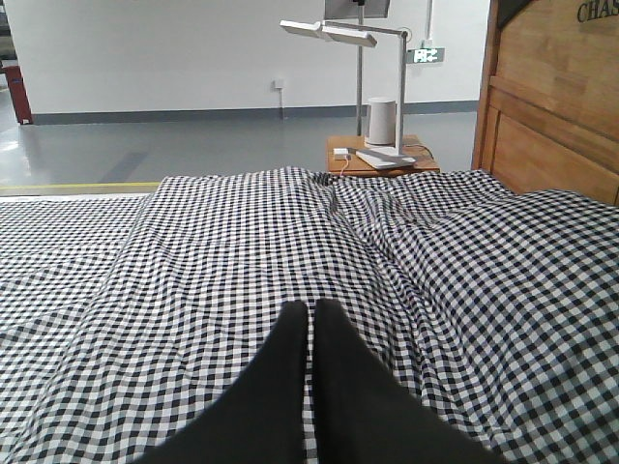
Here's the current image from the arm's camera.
### Between the brown wooden headboard at (551, 107) and the white lamp at (334, 32), how much farther out is the latter?
a) 16.1 cm
b) 35.1 cm
c) 7.4 cm
d) 3.4 cm
b) 35.1 cm

### What depth would a depth sensor at the camera report for the white cylinder at (382, 120)?
a) 192.2 cm
b) 113.1 cm
a) 192.2 cm

### Pixel (408, 189) — depth?
a) 141.1 cm
b) 52.1 cm
c) 85.7 cm
a) 141.1 cm

### Measure how far the brown wooden headboard at (551, 107) and the white lamp at (334, 32) are from each other.
a) 134.9 cm
b) 540.0 cm
c) 67.4 cm
d) 269.9 cm
c) 67.4 cm

### Estimate the distance between the camera and pixel (198, 397).
a) 37.3 cm
b) 59.4 cm
b) 59.4 cm

### Is distance camera to pixel (165, 374) smaller than 30 cm?
a) Yes
b) No
b) No

